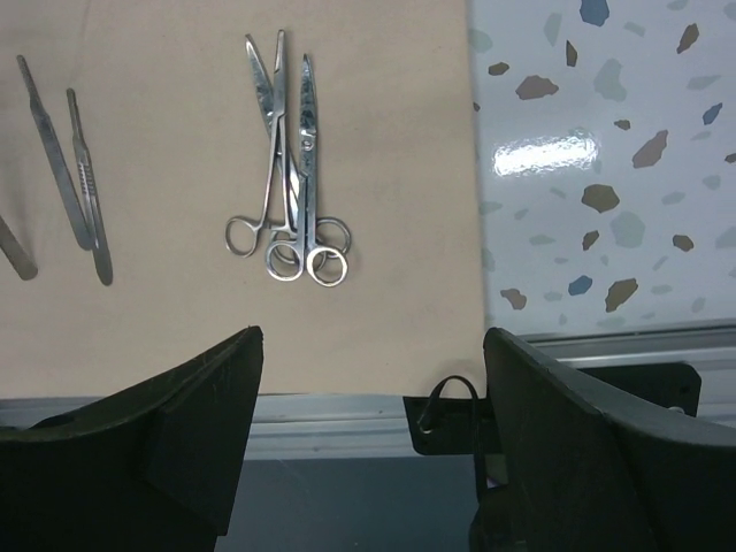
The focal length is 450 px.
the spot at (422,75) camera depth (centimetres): 24.2
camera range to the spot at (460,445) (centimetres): 35.3
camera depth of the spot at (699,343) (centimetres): 29.6
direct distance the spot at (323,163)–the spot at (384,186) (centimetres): 3.9
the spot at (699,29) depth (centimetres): 21.8
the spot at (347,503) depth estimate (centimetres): 41.3
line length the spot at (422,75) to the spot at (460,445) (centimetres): 26.7
